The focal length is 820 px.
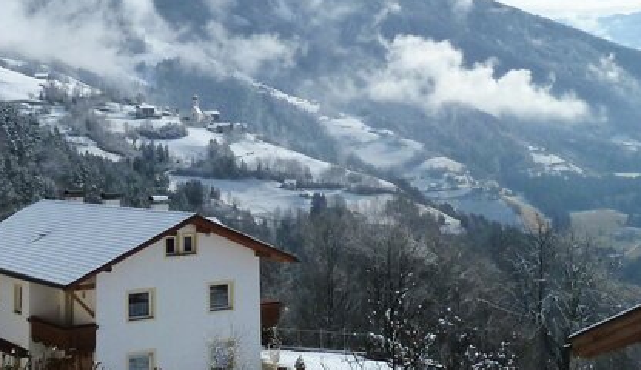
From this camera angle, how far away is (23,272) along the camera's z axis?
2795cm

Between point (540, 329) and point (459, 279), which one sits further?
point (459, 279)

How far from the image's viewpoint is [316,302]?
181ft

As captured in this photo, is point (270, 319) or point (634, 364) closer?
point (270, 319)

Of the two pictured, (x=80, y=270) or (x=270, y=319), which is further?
(x=270, y=319)

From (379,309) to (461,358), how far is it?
2301cm

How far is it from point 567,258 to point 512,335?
5.38m

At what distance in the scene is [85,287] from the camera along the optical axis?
26.0m

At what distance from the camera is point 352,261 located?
58153 millimetres

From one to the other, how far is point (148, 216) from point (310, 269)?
31.2 metres

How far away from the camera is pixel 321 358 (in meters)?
33.8

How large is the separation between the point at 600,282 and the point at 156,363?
28.5m

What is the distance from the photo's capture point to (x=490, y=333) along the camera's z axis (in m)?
49.8

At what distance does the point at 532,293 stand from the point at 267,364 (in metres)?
18.2

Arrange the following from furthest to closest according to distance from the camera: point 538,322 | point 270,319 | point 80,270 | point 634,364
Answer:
point 634,364, point 538,322, point 270,319, point 80,270

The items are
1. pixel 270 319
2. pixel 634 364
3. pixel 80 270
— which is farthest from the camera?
pixel 634 364

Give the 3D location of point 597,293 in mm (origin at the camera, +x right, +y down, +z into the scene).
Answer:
(14227, 5580, 43454)

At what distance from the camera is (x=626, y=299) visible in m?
54.9

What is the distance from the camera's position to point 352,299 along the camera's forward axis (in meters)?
55.4

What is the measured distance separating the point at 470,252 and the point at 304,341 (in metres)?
34.3

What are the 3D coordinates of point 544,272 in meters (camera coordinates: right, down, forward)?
(11.00, 4.27, 41.27)

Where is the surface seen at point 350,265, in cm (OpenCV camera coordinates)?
(205, 565, 5775)

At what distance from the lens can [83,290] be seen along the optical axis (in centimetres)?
2621
